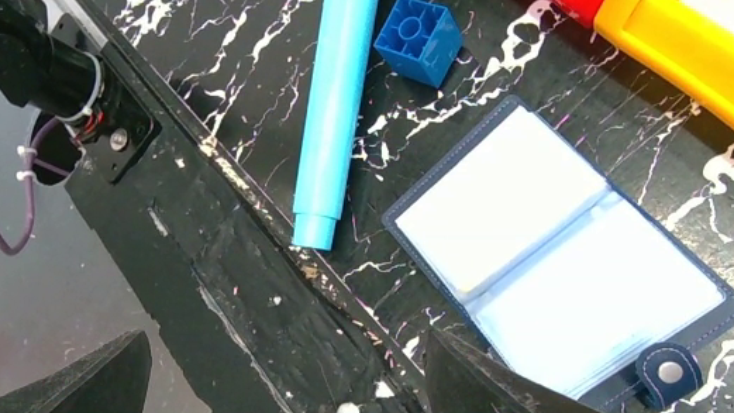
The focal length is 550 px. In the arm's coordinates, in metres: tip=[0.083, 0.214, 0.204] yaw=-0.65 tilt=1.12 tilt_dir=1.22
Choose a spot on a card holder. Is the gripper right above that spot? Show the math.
Card holder: at (569, 279)
Spot straight below the gripper: (466, 357)
Offset right in the picture ~ 0.057 m
Offset up in the picture ~ 0.039 m
Picture right, in the arm's axes = (cos(yaw), sin(yaw)) = (cos(-0.65), sin(-0.65)) = (0.796, -0.605)
Picture up, in the arm's axes = (-sin(yaw), cos(yaw)) = (0.605, 0.796)
Move = offset right * picture right + offset up * picture up = 0.057 * (0.796, -0.605) + 0.039 * (0.605, 0.796) = (0.069, -0.003) m
Goal = tip + move = (0.083, 0.214) + (0.069, -0.003) = (0.152, 0.211) m
Distance to move = sqrt(0.069**2 + (-0.003)**2) = 0.069 m
Lined up (within 0.02 m)? 0.069 >= 0.02, so no
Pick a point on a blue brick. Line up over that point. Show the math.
Blue brick: at (420, 38)
Spot straight below the gripper: (466, 357)
Offset right in the picture ~ -0.005 m
Offset up in the picture ~ 0.177 m
Picture right, in the arm's axes = (cos(yaw), sin(yaw)) = (cos(-0.65), sin(-0.65)) = (0.796, -0.605)
Picture up, in the arm's axes = (-sin(yaw), cos(yaw)) = (0.605, 0.796)
Move = offset right * picture right + offset up * picture up = -0.005 * (0.796, -0.605) + 0.177 * (0.605, 0.796) = (0.103, 0.144) m
Goal = tip + move = (0.083, 0.214) + (0.103, 0.144) = (0.186, 0.358) m
Distance to move = sqrt(0.103**2 + 0.144**2) = 0.177 m
Lined up before moving (within 0.02 m)? 0.177 >= 0.02, so no
